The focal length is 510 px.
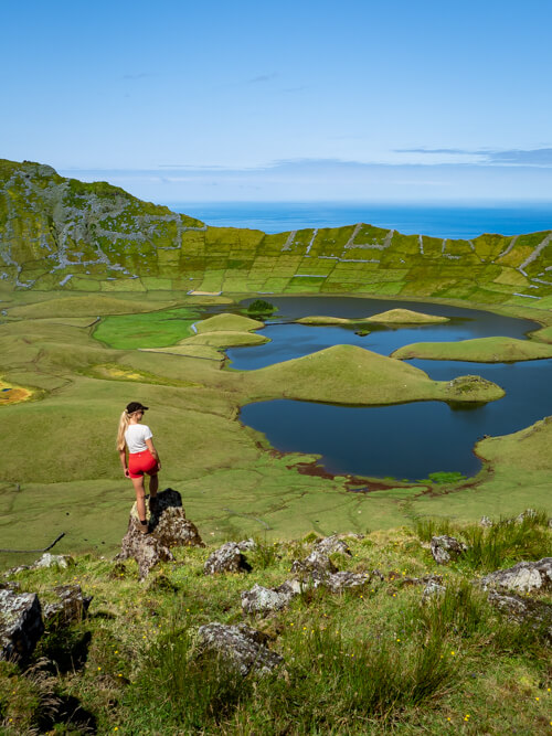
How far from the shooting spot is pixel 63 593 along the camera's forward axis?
14008 millimetres

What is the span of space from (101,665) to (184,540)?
10333 millimetres

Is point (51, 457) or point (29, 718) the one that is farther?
point (51, 457)

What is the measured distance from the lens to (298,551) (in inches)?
830

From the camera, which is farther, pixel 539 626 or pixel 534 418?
pixel 534 418

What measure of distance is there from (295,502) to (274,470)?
419 inches

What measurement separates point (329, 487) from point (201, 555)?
102 feet

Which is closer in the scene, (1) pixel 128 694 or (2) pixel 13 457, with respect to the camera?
(1) pixel 128 694

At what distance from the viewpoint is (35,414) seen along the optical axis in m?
61.0

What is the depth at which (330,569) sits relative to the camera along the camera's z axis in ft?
55.9

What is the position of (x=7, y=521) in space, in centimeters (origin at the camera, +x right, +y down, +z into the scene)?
(-1992, 1137, 3788)

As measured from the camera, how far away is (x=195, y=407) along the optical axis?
248 ft

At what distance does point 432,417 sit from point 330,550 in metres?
56.2

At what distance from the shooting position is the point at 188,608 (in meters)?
14.4

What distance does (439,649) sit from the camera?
10.2 meters

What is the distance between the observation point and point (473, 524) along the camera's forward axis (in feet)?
85.9

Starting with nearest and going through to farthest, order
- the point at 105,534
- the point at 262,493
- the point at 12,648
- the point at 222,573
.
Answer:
the point at 12,648, the point at 222,573, the point at 105,534, the point at 262,493

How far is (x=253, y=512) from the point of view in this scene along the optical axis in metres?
40.7

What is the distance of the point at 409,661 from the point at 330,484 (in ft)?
134

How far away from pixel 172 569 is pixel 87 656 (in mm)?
6709

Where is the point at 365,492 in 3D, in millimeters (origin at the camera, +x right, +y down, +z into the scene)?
(8570, 11882, 48688)

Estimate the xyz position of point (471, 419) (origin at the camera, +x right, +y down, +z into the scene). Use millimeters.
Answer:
(27625, 7315, 72062)

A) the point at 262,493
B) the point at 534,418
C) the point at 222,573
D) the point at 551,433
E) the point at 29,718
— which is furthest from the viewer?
the point at 534,418
